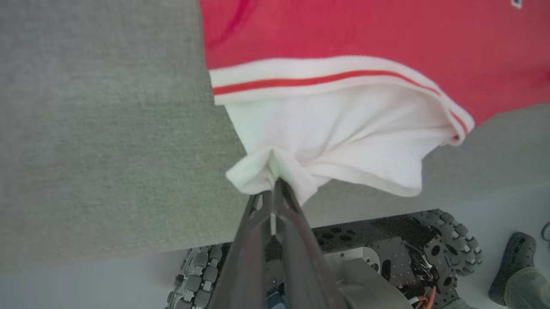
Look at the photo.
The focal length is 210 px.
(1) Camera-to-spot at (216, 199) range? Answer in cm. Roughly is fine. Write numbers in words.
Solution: Thirteen centimetres.
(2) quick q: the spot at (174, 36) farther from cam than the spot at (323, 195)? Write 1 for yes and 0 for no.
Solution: 0
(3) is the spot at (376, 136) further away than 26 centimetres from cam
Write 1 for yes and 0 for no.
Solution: 0
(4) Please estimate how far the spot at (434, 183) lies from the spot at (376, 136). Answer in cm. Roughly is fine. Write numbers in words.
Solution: Seven centimetres.
